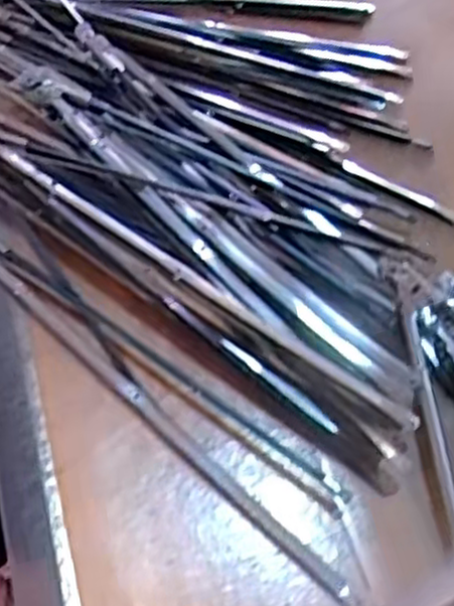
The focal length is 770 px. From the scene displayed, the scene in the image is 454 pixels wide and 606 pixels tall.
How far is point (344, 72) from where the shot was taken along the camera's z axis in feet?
1.122

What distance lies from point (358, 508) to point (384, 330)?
60 millimetres

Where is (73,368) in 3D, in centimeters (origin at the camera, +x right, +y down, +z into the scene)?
(-5.2, 2.2, 26.5)

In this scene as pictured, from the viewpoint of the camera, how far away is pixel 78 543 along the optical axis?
0.787 feet

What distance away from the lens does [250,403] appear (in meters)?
0.261

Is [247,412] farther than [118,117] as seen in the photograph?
No

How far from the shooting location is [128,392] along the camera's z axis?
258mm

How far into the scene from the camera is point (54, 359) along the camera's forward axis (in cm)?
26.7

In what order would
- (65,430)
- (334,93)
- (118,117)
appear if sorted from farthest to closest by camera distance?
1. (334,93)
2. (118,117)
3. (65,430)

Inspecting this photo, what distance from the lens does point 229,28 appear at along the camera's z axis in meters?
0.348

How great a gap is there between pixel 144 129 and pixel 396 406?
0.459 feet

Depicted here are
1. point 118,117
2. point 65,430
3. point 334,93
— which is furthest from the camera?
point 334,93

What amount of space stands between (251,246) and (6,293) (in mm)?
89

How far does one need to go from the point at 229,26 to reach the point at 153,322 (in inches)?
6.23

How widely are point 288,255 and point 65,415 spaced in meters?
0.094

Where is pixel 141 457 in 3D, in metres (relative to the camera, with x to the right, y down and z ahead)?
(-0.027, 0.049, 0.251)

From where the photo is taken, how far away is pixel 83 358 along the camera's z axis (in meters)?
0.266

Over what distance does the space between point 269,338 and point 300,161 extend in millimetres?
83

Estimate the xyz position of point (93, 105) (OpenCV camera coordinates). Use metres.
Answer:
(-0.052, -0.077, 0.292)

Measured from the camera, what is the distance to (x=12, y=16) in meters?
0.326

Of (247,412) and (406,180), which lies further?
(406,180)

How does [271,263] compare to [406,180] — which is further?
[406,180]

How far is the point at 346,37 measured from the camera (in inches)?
14.21
